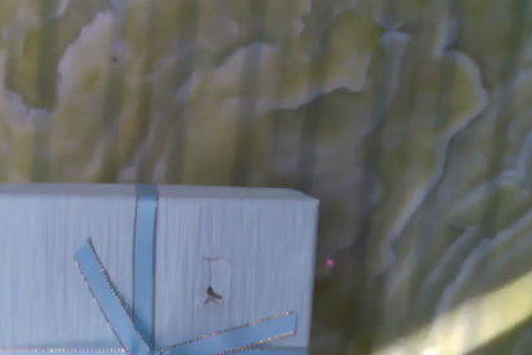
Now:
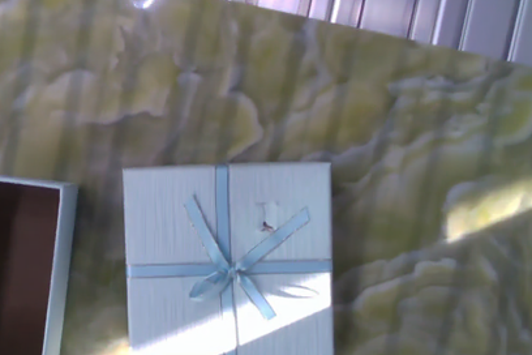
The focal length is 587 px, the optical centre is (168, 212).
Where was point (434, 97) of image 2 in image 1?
out of view
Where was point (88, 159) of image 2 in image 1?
[273, 157]
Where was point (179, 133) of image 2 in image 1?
[383, 111]
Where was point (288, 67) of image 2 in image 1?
[509, 13]
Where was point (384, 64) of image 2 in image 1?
out of view
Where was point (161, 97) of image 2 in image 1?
[357, 67]
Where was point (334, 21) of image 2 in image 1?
out of view
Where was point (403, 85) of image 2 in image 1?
out of view
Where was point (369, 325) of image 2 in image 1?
out of view
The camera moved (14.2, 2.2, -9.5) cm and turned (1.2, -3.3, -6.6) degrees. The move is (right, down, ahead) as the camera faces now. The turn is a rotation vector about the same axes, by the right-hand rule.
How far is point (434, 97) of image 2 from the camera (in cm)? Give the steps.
In image 1: out of view, so can't triangulate
Estimated depth ≈ 43.3 cm
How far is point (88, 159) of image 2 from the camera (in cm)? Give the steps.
In image 1: (273, 157)
Lens distortion: small
Corrected for the turn = (273, 157) rotated by (-1.2, 3.3, 6.6) degrees = (313, 183)
Shift in x = 313 − 88 = 225 px
Pixels from centre = 313 − 168 = 145 px
Depth = (focal length × move right − pixels from centre × move ahead) ÷ shift = (587 × 14.2 − 145 × (-9.5)) ÷ 225 = (8335.4 − (-1377.5)) ÷ 225 = 9712.9 ÷ 225 = 43.2 cm
